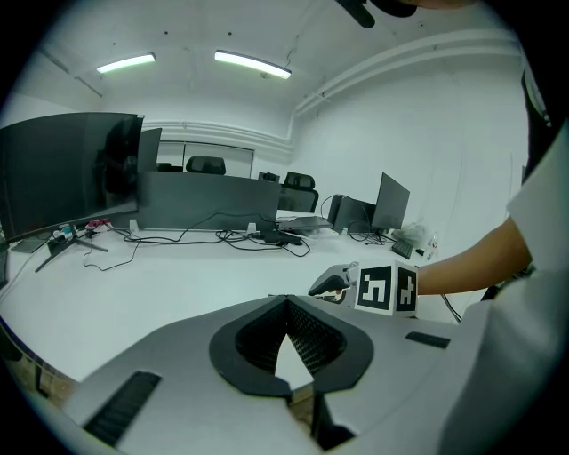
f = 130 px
Q: Using depth, how far is the spot at pixel (404, 206) from the spot at pixel (366, 146)?
A: 11.4 in
B: 18.0 in
C: 44.9 in
D: 28.4 in
A: C
Q: Camera distance of the spot at pixel (404, 206)?
A: 18.8 in
B: 9.1 in
C: 38.9 in
A: C
Q: Answer this for the image: the spot at pixel (194, 234) closer to the camera than the spot at pixel (232, 129)?
A: Yes
B: No
A: A
Q: How much is the distance from the spot at pixel (232, 129) to the spot at pixel (373, 283)?
A: 35.3 in
B: 132.4 in
C: 68.3 in
A: B
Q: At what distance from the camera does the spot at pixel (373, 283) appear?
A: 5.8 in
B: 11.4 in
A: A
Q: What's the camera depth reading for the spot at pixel (366, 146)?
A: 17.1 in
B: 61.8 in
C: 40.2 in
D: 26.2 in
A: B
Q: From the camera's point of view, is the spot at pixel (219, 132) or the spot at pixel (339, 195) farther away?
A: the spot at pixel (219, 132)
B: the spot at pixel (339, 195)
A: A
